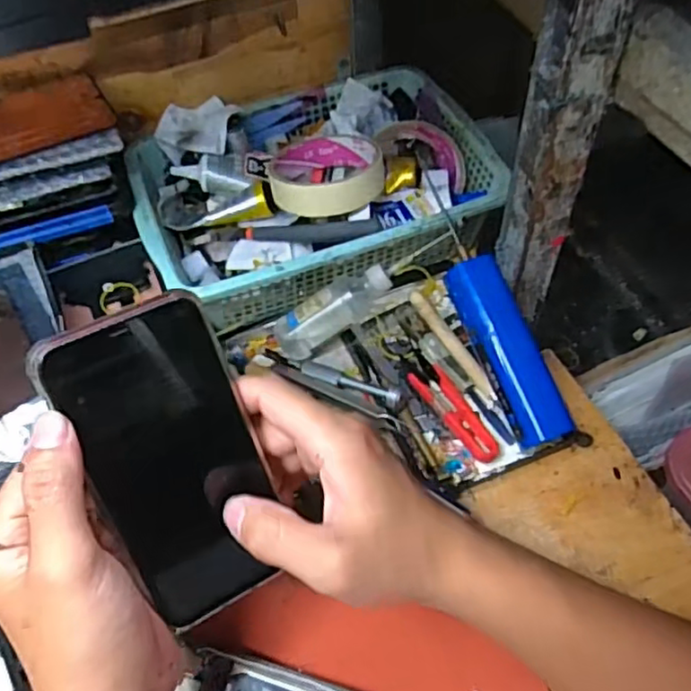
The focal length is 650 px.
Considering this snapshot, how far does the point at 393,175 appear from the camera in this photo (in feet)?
1.824

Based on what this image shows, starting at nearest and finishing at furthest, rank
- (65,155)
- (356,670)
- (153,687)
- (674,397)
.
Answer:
(153,687)
(356,670)
(65,155)
(674,397)

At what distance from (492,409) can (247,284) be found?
7.55 inches

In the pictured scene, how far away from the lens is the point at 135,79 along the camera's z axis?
507 mm

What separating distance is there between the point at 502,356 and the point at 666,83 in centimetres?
18.0

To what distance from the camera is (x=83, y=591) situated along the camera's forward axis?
24.0 centimetres

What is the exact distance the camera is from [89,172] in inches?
17.80

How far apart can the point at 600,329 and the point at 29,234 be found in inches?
21.94

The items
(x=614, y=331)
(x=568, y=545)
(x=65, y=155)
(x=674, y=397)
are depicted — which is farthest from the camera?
(x=614, y=331)

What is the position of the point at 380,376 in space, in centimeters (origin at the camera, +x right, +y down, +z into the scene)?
(2.6, 2.3, 46.6)

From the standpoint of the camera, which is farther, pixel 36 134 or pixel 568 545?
pixel 36 134

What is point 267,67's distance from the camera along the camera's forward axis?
54.6 cm

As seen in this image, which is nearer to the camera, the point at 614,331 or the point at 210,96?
the point at 210,96

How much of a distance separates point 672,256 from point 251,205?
470 millimetres

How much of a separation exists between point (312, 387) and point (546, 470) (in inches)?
6.66

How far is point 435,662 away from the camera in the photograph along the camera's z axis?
0.354m

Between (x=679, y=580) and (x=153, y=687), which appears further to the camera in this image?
(x=679, y=580)

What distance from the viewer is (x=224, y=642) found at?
36.3cm

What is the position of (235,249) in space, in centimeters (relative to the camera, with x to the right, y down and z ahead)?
(-8.6, -7.4, 50.6)

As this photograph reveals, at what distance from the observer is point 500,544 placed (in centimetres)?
30.5

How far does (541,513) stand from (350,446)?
175mm

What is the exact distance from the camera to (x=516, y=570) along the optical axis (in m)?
0.299

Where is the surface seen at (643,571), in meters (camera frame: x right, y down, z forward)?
(0.180, 0.136, 0.384)
